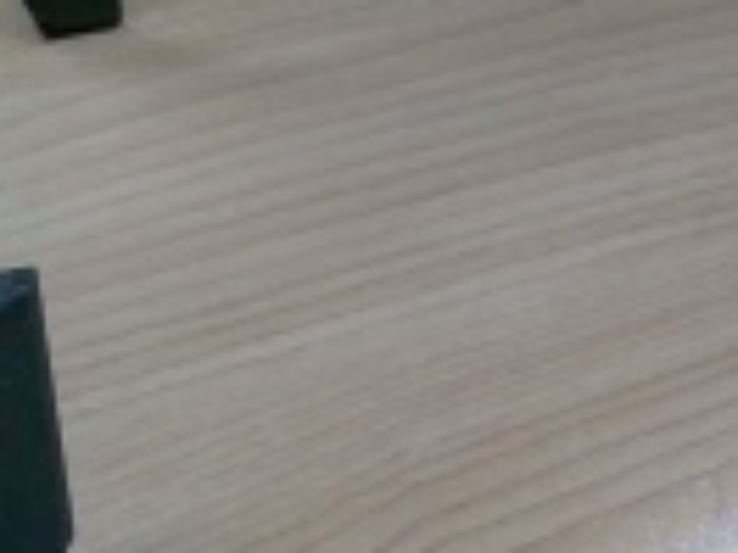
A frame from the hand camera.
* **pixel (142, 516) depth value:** 19.2 centimetres
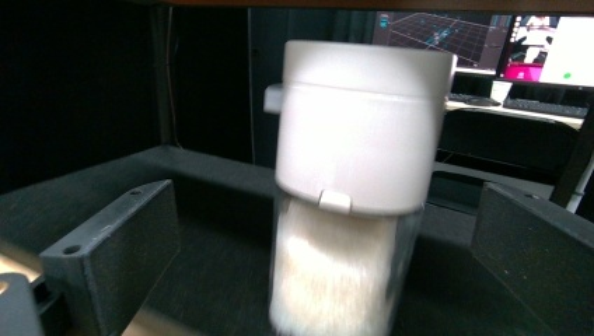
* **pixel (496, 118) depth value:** 85.3 centimetres
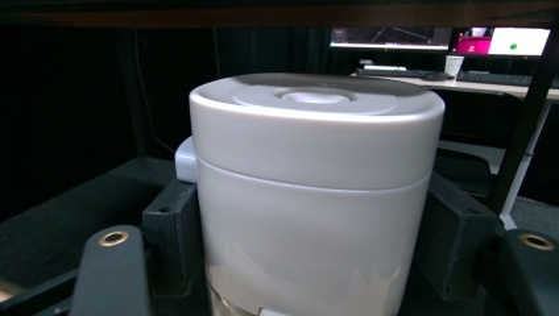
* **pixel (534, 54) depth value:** 124.0 centimetres
